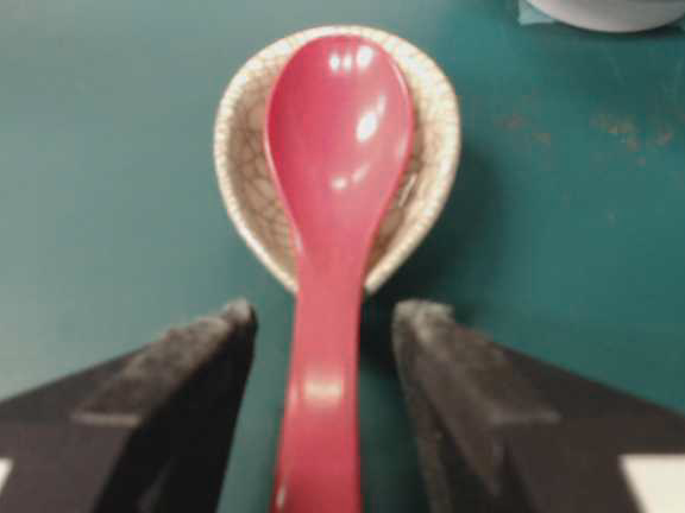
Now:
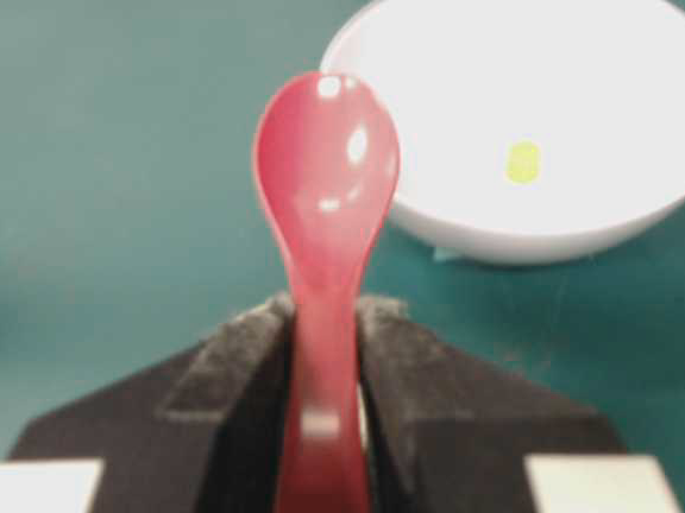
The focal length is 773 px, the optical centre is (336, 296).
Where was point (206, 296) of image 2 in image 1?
[232, 52]
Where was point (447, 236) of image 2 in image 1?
out of view
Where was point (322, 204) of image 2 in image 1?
moved
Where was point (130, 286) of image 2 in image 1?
[136, 39]
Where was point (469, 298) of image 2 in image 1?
[563, 67]
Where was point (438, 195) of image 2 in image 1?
out of view
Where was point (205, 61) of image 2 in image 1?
out of view
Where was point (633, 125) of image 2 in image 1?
out of view
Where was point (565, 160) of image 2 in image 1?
out of view
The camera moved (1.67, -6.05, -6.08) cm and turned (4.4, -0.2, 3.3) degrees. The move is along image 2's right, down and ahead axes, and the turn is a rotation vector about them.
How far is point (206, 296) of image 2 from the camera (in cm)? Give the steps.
In image 1: (232, 52)
Lens distortion: small
Corrected for the turn = (232, 52) rotated by (-4.4, 0.2, -3.3) degrees = (225, 122)
Disparity in y = 122 − 296 = -174 px
Pixels from centre = 122 − 296 = -174 px
Depth = (focal length × move down − pixels from centre × move ahead) ÷ disparity = (773 × (-6.05) − (-174) × (-6.08)) ÷ (-174) = (-4676.65 − 1057.92) ÷ (-174) = -5734.57 ÷ (-174) = 33.0 cm
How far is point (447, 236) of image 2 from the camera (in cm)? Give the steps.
In image 1: out of view, so can't triangulate
Estimated depth ≈ 26.9 cm
